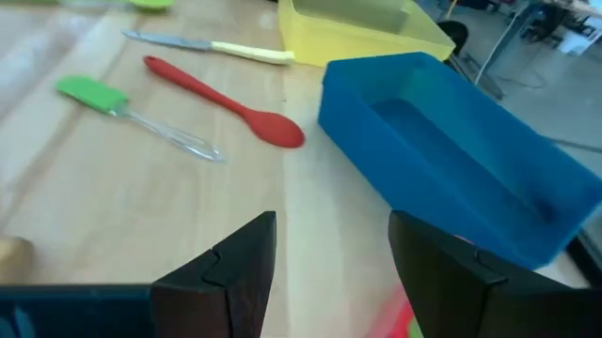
- fingertips to the red spoon at [226, 99] (cm): 26
- lateral move to align with the cream-handled knife at [212, 46] (cm; count right as positive): -13
- Up or down in image to aim the gripper at the cream-handled knife at [212, 46]: up
- jaw tips to the cream-handled knife at [212, 46] forward along the approach axis (cm): 33
